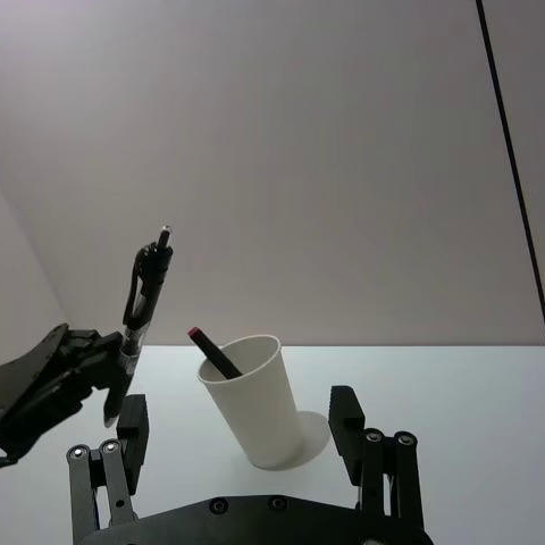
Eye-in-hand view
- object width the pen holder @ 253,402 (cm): 7.0
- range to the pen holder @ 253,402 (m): 0.417
